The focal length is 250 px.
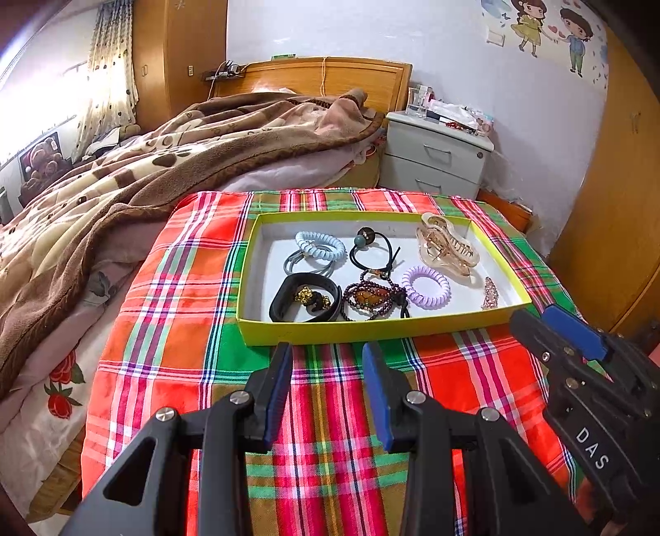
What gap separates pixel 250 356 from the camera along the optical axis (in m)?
0.185

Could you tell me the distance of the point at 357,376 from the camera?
17.7 cm

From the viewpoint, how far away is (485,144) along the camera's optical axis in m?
0.642

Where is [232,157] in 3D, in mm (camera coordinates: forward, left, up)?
(490, 211, 283)

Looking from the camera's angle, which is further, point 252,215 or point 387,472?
point 252,215

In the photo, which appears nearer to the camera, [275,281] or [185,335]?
[185,335]

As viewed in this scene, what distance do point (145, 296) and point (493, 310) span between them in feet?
1.102

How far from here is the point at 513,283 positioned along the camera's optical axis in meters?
0.223

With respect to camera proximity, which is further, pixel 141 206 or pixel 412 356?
pixel 141 206

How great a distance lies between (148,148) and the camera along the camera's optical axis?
713mm

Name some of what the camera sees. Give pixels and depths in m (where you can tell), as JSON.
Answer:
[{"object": "yellow-rimmed tray", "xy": [371, 328], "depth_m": 0.184}, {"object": "blue coil tie", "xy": [319, 245]}, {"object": "dark bead bracelet", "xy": [369, 299]}, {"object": "black band", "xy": [280, 299]}, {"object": "black hair tie", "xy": [373, 249]}]

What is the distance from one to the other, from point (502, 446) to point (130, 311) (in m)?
0.295

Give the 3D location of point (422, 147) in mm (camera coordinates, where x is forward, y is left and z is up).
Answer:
(763, -342, 484)

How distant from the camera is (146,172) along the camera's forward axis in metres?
0.554

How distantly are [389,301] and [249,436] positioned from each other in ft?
0.595

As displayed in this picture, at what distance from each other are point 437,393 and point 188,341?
0.204 metres

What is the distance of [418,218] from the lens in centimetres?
29.2

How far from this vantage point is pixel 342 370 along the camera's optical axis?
0.596ft
